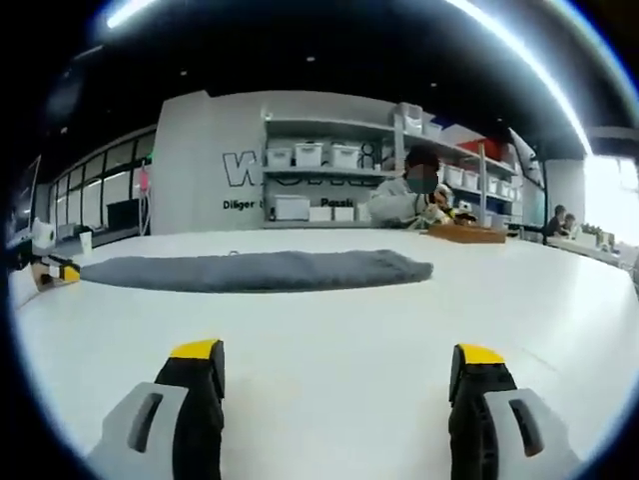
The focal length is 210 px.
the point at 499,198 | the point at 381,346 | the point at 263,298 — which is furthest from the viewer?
the point at 499,198

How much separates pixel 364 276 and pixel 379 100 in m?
3.336

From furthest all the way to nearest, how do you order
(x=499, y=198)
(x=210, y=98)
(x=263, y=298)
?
(x=499, y=198) → (x=210, y=98) → (x=263, y=298)

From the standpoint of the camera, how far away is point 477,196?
2766 mm

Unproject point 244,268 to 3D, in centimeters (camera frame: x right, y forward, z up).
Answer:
(-13.1, 29.7, -2.8)

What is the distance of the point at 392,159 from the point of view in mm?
2712

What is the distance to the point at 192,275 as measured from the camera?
27.0cm

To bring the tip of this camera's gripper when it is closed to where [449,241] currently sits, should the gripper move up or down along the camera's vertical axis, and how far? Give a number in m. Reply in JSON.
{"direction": "up", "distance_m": 0.089}

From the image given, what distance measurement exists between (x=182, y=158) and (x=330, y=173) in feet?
6.660

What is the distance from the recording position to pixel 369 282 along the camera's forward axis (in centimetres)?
30.1

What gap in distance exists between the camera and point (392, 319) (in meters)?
0.207

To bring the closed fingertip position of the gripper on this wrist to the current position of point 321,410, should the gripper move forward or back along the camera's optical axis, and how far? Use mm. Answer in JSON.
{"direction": "back", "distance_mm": 29}

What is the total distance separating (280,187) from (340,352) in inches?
104.10

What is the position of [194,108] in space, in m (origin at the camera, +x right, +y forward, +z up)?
(-1.915, 1.969, 1.966)

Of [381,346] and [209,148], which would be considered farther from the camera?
[209,148]

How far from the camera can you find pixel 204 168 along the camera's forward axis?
227.5 centimetres

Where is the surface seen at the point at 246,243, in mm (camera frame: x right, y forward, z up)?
(-267, 620, 20)

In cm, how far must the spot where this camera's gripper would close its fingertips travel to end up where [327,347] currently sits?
4.6

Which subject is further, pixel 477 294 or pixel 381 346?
pixel 477 294

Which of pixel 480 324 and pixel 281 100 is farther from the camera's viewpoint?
pixel 281 100

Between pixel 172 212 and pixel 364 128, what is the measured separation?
2.662m

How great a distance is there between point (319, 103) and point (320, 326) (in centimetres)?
309.2

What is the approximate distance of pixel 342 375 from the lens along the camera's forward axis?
131mm

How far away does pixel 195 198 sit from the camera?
91.47 inches

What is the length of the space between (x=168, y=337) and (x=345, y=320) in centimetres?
18.2

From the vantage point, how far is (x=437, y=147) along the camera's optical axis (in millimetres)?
2380

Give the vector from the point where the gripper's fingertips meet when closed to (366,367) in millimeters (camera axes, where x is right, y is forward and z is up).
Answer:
(15, 11, -31)
